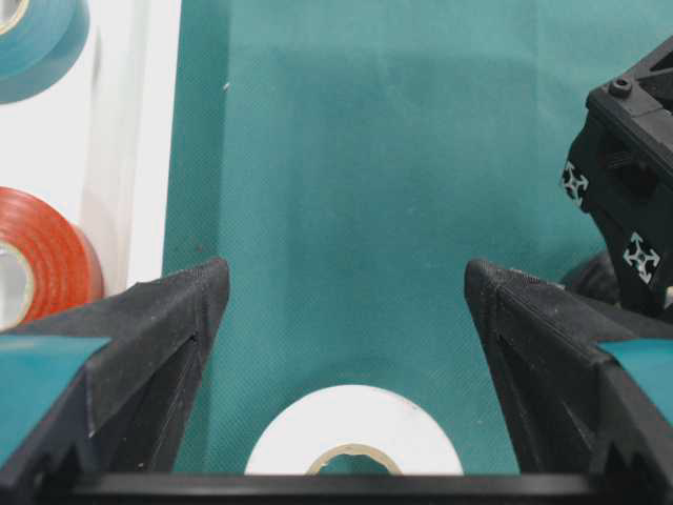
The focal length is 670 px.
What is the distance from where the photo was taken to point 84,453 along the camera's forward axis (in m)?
0.10

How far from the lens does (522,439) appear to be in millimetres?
128

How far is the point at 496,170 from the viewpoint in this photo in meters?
0.27

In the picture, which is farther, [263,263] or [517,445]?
[263,263]

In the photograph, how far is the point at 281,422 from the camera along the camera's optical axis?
225 millimetres

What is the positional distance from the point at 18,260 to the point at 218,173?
0.08 m

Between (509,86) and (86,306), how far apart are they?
8.18 inches

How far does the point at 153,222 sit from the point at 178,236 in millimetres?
44

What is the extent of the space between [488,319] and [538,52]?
0.17m

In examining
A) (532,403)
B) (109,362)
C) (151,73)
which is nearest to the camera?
(109,362)

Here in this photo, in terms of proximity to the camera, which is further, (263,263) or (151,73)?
(263,263)

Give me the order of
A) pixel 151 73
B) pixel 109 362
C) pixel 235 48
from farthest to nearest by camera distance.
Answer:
pixel 235 48 > pixel 151 73 > pixel 109 362

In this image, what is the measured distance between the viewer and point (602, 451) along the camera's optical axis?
0.302ft

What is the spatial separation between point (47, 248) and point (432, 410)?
0.484 ft

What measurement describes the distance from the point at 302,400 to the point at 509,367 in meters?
0.10

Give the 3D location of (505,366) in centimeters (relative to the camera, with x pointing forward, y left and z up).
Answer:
(13.8, -3.7, -2.4)

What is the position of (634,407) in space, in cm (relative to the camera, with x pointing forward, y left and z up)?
(8.5, -4.0, -2.0)

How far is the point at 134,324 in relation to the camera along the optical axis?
4.47 inches

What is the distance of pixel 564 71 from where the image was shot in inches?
10.92

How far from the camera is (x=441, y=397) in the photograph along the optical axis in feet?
0.81

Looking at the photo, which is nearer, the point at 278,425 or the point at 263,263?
the point at 278,425

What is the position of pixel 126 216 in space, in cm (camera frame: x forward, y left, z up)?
(25.2, 7.5, 1.2)

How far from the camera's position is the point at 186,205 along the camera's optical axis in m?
0.26
